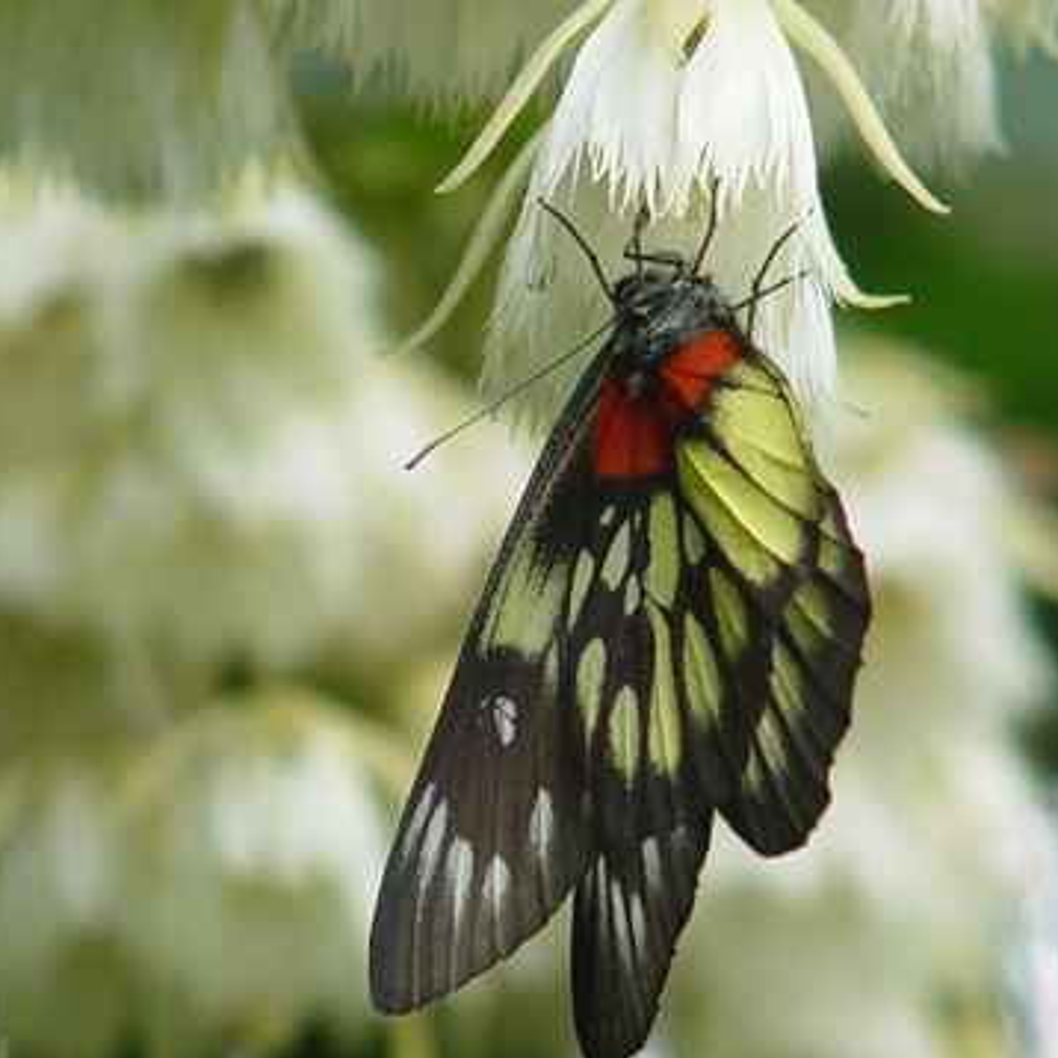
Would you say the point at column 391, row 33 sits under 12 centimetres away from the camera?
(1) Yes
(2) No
(2) No
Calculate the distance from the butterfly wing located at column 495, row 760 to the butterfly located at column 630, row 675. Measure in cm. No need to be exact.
1 centimetre
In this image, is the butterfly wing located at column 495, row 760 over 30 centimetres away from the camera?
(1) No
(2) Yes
(1) No
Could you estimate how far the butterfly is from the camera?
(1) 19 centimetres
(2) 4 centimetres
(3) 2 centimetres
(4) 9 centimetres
(1) 19 centimetres
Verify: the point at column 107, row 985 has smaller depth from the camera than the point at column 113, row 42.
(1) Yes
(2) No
(2) No
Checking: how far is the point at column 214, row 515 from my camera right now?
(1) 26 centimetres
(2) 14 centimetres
(1) 26 centimetres
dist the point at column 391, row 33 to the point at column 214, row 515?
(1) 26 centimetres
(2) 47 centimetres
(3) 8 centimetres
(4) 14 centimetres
(3) 8 centimetres
